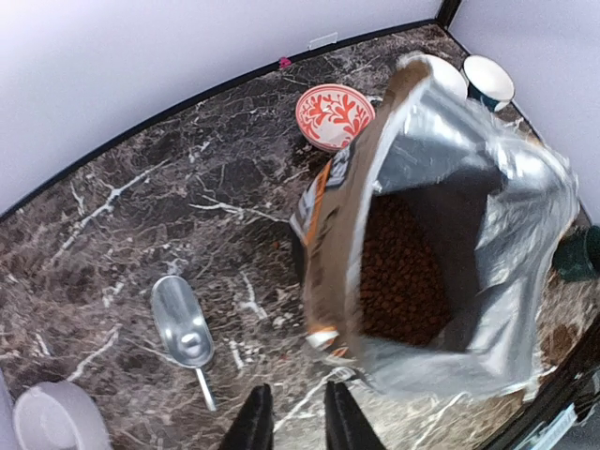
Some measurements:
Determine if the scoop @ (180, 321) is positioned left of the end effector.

Yes

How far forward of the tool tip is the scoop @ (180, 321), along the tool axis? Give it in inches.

8.3 in more.

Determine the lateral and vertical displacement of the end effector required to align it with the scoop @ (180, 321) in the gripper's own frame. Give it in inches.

It's 5.3 in to the left and 6.1 in down.

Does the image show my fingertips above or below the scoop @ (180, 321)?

The fingertips appear below the scoop @ (180, 321) in the image.

